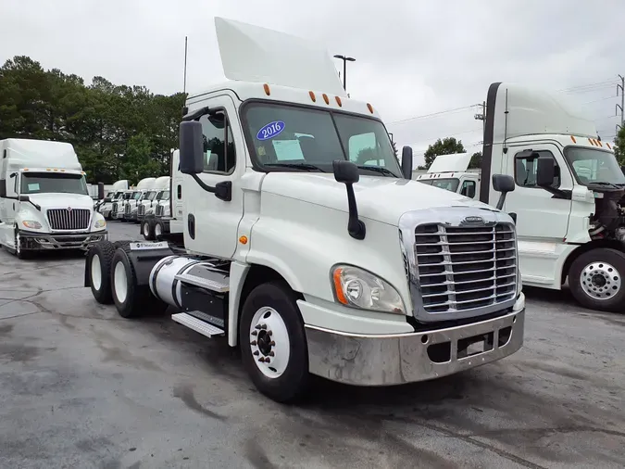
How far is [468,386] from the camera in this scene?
4598 mm

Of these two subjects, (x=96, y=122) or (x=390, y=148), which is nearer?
(x=390, y=148)

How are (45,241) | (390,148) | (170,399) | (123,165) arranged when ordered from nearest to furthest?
(170,399) → (390,148) → (45,241) → (123,165)

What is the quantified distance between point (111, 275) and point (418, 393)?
193 inches

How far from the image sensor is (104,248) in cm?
769

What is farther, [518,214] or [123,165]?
[123,165]

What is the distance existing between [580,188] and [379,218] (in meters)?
5.71

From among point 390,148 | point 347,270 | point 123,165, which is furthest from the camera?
point 123,165

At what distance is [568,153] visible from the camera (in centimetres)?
821

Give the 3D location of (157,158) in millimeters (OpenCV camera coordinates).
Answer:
(-18383, -9081, 60688)

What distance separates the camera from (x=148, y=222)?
788 inches

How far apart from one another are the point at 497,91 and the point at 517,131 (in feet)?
2.52

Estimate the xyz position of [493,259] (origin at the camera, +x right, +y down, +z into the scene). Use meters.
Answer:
(1.40, 0.20, 3.97)

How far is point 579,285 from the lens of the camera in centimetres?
798

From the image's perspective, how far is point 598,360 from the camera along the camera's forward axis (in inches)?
218

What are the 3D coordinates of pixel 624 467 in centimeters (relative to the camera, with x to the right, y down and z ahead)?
(197, 147, 323)

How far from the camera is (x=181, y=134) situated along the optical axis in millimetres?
4438

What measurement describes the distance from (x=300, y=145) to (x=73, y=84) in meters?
67.6

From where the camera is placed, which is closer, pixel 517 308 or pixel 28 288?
pixel 517 308

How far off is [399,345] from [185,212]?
10.2 ft

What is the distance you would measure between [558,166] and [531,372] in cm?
439

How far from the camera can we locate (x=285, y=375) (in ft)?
12.9

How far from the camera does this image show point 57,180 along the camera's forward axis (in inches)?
556
